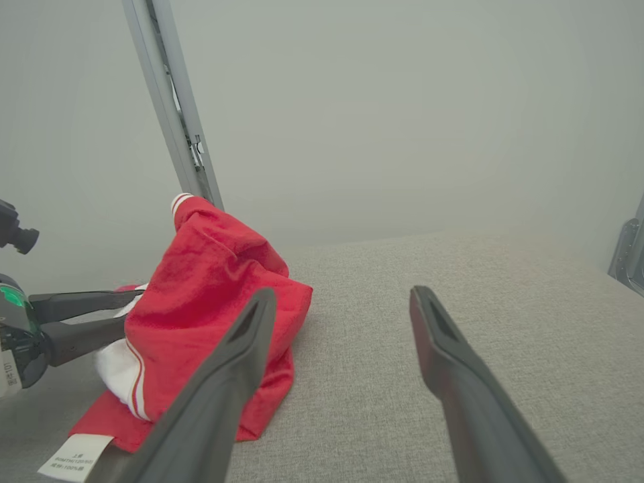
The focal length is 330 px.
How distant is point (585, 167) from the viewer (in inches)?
26.72

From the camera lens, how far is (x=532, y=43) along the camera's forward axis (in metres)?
0.596

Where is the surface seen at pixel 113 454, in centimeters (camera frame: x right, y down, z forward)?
(-12.9, 13.1, 19.5)

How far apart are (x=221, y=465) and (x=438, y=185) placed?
2.346 ft

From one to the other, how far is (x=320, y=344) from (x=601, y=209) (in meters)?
0.790

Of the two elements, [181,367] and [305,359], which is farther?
[305,359]

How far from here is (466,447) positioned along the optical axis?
6.1 centimetres

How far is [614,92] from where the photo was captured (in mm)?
619

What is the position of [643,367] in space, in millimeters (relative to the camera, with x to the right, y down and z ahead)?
(237, 92, 219)

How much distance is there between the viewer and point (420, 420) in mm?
200

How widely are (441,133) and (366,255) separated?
1.247 ft

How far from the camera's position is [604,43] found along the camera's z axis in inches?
23.16

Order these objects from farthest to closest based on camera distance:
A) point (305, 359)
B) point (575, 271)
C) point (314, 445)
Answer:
point (575, 271) → point (305, 359) → point (314, 445)

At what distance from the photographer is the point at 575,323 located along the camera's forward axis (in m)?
0.267

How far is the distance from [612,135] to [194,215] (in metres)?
0.819

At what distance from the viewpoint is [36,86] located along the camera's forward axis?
635 millimetres

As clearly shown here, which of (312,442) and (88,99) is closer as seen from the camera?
(312,442)

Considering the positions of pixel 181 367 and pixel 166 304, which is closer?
pixel 181 367

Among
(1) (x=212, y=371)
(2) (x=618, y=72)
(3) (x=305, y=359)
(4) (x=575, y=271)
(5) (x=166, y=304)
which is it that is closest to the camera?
(1) (x=212, y=371)

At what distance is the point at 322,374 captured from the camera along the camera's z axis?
0.787ft

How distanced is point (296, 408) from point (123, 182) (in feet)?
2.201

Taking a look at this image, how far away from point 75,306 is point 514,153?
0.755 m

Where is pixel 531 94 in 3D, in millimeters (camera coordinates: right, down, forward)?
(401, -283, 629)
